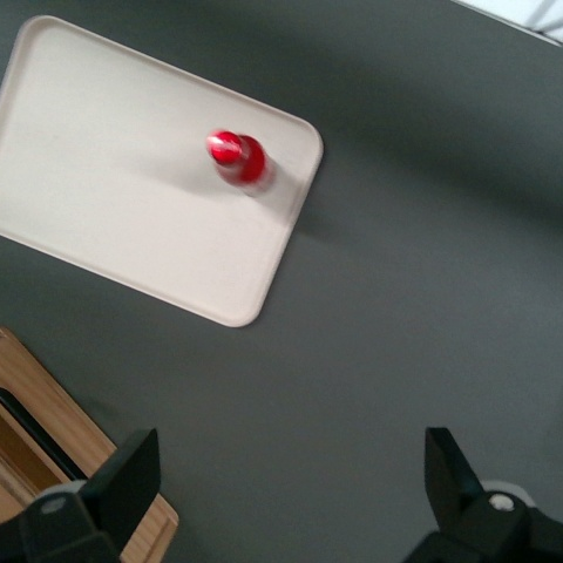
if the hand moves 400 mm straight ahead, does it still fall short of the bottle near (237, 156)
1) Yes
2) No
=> 2)
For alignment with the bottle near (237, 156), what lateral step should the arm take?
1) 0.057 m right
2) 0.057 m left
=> 2)
